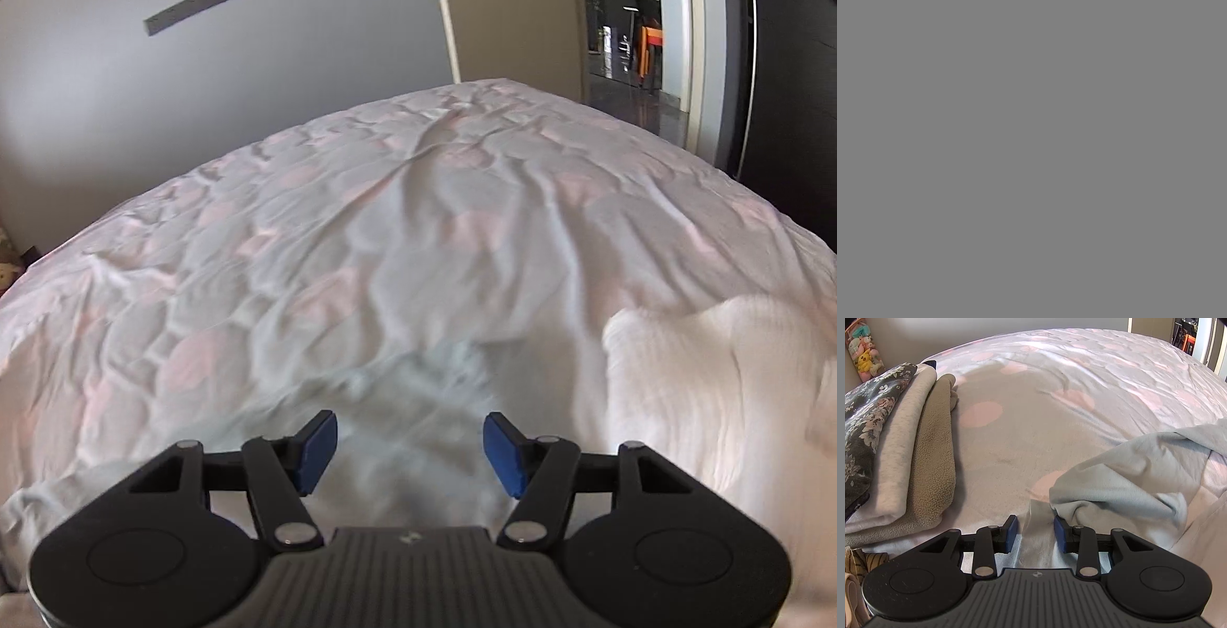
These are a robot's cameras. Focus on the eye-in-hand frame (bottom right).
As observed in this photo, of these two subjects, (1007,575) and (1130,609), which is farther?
(1007,575)

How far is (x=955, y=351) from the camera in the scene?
545mm

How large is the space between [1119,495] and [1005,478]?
0.119m

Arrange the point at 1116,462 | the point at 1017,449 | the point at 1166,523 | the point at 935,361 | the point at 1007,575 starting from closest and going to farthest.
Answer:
the point at 1007,575 < the point at 1166,523 < the point at 1116,462 < the point at 1017,449 < the point at 935,361

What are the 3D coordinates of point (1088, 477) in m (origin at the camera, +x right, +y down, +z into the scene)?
(0.048, 0.000, 0.161)

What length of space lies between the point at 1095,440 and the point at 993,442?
0.425 feet

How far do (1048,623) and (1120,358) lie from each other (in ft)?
1.891

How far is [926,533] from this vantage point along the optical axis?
6.37 inches

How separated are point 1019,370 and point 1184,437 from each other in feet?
1.111

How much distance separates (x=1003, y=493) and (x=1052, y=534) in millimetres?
67

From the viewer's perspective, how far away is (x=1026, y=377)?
0.314 meters

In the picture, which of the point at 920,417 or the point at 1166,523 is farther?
the point at 920,417

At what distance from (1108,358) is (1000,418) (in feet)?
1.238

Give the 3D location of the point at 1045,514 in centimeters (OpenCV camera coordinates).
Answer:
(0.7, 3.3, 15.9)

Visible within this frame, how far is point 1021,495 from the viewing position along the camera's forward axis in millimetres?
181

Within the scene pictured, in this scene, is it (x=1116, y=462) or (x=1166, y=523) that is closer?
(x=1166, y=523)

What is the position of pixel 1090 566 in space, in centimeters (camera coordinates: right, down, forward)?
(2.2, 3.7, 6.6)

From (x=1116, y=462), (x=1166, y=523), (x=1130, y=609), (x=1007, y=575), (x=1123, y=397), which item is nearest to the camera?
(x=1130, y=609)

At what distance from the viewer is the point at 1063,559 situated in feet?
0.454

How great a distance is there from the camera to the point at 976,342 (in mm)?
599

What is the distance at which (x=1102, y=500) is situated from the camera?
0.152 m

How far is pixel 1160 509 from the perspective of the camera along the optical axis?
0.452 ft

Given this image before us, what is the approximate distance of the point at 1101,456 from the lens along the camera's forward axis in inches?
7.28
